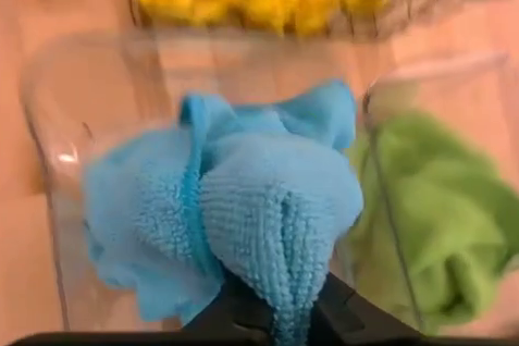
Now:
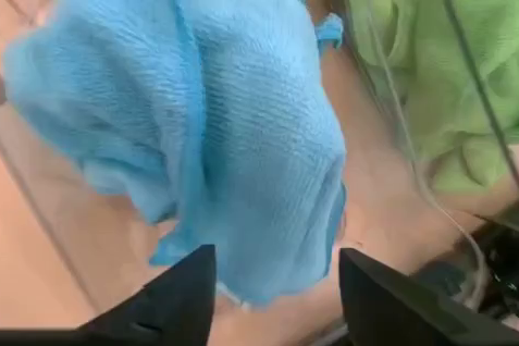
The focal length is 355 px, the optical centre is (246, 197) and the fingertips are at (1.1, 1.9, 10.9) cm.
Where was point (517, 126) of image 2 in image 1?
[441, 312]
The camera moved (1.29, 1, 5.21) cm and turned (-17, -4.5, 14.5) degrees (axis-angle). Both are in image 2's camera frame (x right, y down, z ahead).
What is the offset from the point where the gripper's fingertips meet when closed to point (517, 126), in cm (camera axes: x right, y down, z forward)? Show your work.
Same point in image 1: (441, 312)
Lens distortion: small
Corrected for the turn = (441, 312) rotated by (17, 4.5, -14.5) degrees = (482, 151)
Parallax in x = 482 - 517 = -35 px
Pixels from centre = 482 - 246 = 236 px
Depth = (focal length · move right - pixels from centre · move ahead) / parallax = (355 · 1.29 - 236 · 5.21) / (-35) = (457.95 - 1229.56) / (-35) = -771.61 / (-35) = 22.0 cm
Right of the camera ≈ 17.0 cm
Down from the camera ≈ -4.5 cm
Offset = (right, down, depth) - fingertips = (17.0, -4.5, 22.0) - (1.1, 1.9, 10.9) = (15.9, -6.4, 11.1) cm
Between the fingers? no
